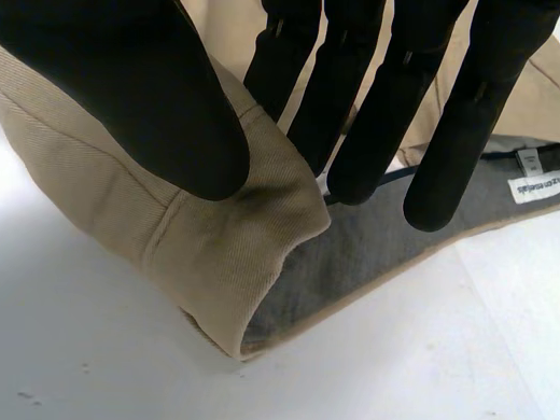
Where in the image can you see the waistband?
[225,252]

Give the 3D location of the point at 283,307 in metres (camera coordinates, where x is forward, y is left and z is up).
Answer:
(0.173, -0.002, -0.040)

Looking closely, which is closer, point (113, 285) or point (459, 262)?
point (113, 285)

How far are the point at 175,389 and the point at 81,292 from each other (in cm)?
4.6

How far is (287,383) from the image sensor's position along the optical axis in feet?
0.54

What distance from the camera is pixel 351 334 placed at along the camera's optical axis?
7.22 inches

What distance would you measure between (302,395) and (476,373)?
9.8cm

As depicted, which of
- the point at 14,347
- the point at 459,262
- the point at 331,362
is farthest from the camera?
the point at 459,262

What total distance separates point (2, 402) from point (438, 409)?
17.1 cm

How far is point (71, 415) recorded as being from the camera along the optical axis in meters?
0.13

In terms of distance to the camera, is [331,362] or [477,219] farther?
[477,219]

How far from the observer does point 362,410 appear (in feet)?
0.57

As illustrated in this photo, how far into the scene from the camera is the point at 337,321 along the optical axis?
184mm

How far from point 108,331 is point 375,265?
0.12 meters

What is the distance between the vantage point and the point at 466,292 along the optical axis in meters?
0.22

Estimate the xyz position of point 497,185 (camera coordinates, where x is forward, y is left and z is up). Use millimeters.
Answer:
(253, -132, 15)

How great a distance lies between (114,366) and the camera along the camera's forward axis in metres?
0.14

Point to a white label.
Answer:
(544, 186)

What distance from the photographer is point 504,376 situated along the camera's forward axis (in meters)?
0.21
